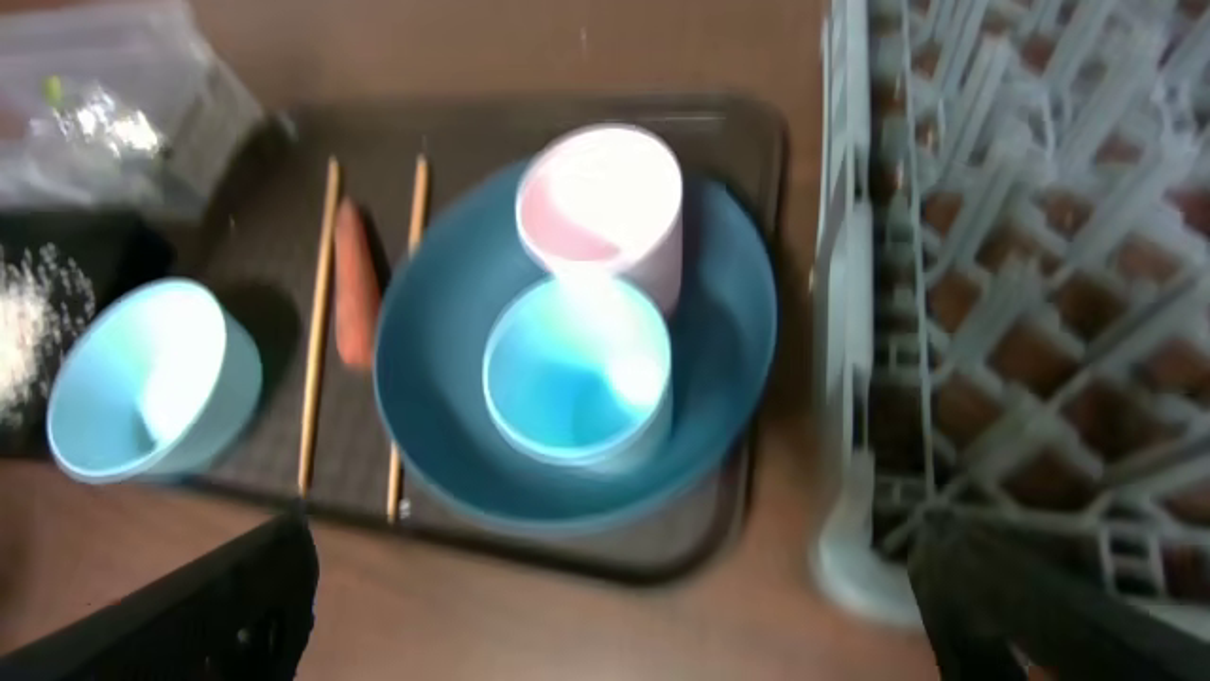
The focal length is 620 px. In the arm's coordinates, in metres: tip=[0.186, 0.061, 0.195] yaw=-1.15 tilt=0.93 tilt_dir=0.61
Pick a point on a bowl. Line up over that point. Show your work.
Bowl: pixel (157, 384)
Spot straight below the gripper: (714, 620)
Gap right in the image ≈ -0.347 m
Gap up in the image ≈ 0.140 m
Image right, in the arm's axes = (cos(yaw), sin(yaw)) = (cos(-1.15), sin(-1.15)) = (0.408, -0.913)
Image up, in the arm's axes = (-sin(yaw), cos(yaw)) = (0.913, 0.408)
Move = gap right × image right + gap up × image up = -0.347 × (0.408, -0.913) + 0.140 × (0.913, 0.408) = (-0.014, 0.374) m
New position = tip + move = (0.186, 0.061) + (-0.014, 0.374) = (0.172, 0.435) m
Length of the move = √((-0.014)² + 0.374²) = 0.374 m
Already lined up (within 0.02 m)? 0.374 ≥ 0.02, so no
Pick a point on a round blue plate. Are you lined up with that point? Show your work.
Round blue plate: pixel (467, 273)
Spot straight below the gripper: (714, 620)
Gap right in the image ≈ -0.122 m
Gap up in the image ≈ 0.180 m
Image right, in the arm's axes = (cos(yaw), sin(yaw)) = (cos(-1.15), sin(-1.15)) = (0.408, -0.913)
Image up, in the arm's axes = (-sin(yaw), cos(yaw)) = (0.913, 0.408)
Move = gap right × image right + gap up × image up = -0.122 × (0.408, -0.913) + 0.180 × (0.913, 0.408) = (0.115, 0.185) m
New position = tip + move = (0.186, 0.061) + (0.115, 0.185) = (0.301, 0.246) m
Length of the move = √(0.115² + 0.185²) = 0.218 m
Lined up (within 0.02 m)? 0.218 ≥ 0.02, so no
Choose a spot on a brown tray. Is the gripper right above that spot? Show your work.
Brown tray: pixel (250, 258)
Spot straight below the gripper: (714, 620)
Gap right in the image ≈ -0.306 m
Gap up in the image ≈ 0.234 m
Image right, in the arm's axes = (cos(yaw), sin(yaw)) = (cos(-1.15), sin(-1.15)) = (0.408, -0.913)
Image up, in the arm's axes = (-sin(yaw), cos(yaw)) = (0.913, 0.408)
Move = gap right × image right + gap up × image up = -0.306 × (0.408, -0.913) + 0.234 × (0.913, 0.408) = (0.089, 0.375) m
New position = tip + move = (0.186, 0.061) + (0.089, 0.375) = (0.275, 0.436) m
Length of the move = √(0.089² + 0.375²) = 0.385 m
Lined up (within 0.02 m)? 0.385 ≥ 0.02, so no
